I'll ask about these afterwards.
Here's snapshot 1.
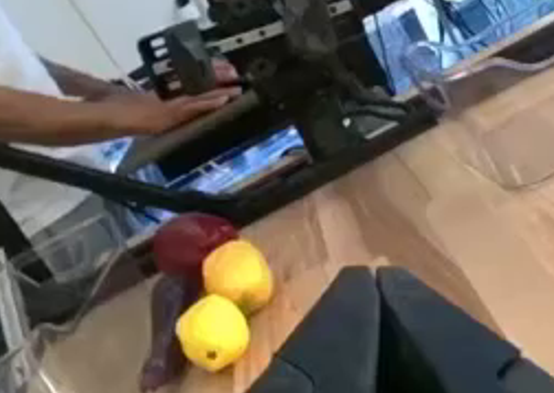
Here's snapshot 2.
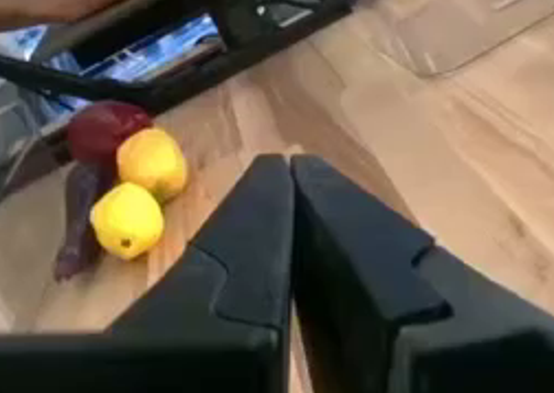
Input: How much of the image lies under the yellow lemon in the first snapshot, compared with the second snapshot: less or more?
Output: Less.
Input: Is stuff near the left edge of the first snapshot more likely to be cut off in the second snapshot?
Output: Yes.
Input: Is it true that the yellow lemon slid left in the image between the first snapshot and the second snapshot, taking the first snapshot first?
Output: Yes.
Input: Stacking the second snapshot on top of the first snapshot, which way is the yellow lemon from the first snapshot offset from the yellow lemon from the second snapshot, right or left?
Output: Right.
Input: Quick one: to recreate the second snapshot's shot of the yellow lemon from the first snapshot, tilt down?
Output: Yes.
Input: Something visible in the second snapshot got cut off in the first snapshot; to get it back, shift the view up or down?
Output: Down.
